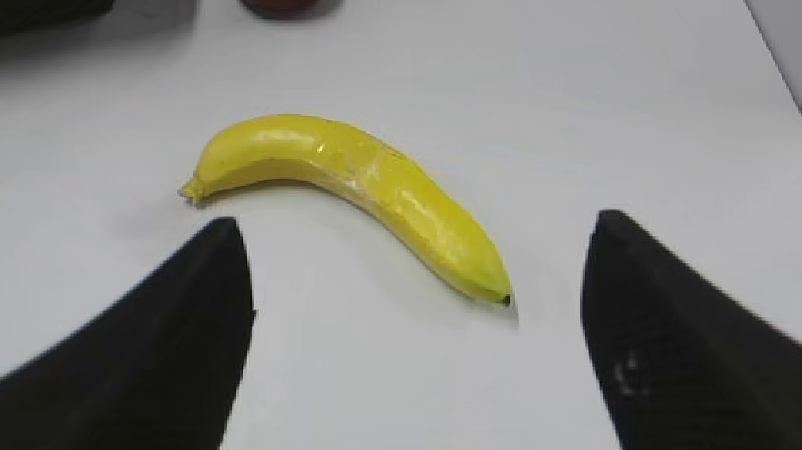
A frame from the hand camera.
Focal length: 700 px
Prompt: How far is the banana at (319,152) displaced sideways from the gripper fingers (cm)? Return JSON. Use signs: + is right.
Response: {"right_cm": -4.8}

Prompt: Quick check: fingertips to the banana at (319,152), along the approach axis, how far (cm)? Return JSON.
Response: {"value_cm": 22.0}

